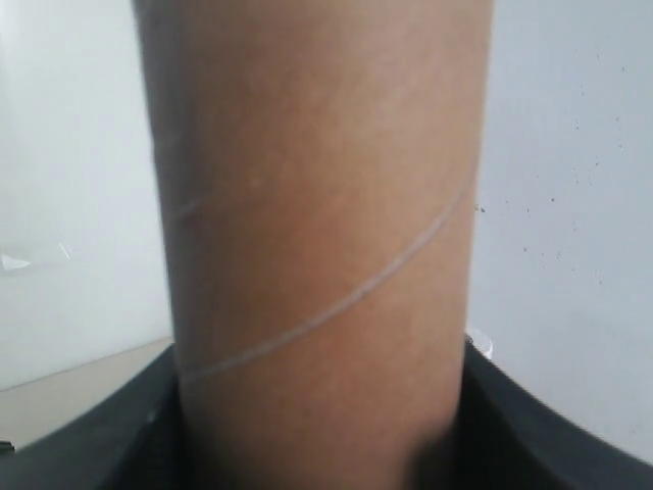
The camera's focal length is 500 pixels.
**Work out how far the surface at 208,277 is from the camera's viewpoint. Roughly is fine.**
3 in

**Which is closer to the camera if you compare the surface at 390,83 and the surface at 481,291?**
the surface at 390,83

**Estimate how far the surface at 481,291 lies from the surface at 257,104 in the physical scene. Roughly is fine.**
27 in

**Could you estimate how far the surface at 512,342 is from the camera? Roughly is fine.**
26 in

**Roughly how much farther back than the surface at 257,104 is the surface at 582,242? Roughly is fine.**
20 in

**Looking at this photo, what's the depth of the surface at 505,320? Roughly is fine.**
26 in

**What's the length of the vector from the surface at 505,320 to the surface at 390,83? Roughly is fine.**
26 in

